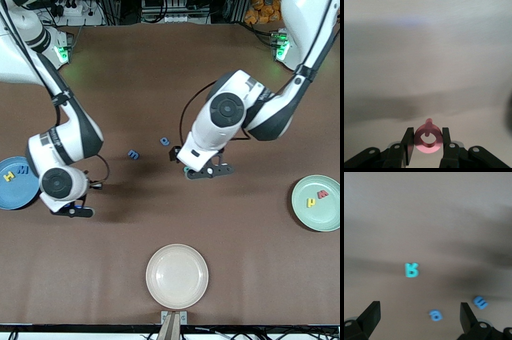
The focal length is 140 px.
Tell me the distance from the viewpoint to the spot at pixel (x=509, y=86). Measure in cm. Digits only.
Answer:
21.5
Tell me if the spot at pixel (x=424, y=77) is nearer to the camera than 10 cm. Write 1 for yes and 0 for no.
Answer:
0
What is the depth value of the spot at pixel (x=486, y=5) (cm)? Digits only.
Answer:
16.7
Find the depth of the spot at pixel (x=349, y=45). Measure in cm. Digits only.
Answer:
17.2
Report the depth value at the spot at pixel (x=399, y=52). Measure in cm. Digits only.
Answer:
18.0
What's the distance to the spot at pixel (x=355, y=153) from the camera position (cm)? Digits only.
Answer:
23.8
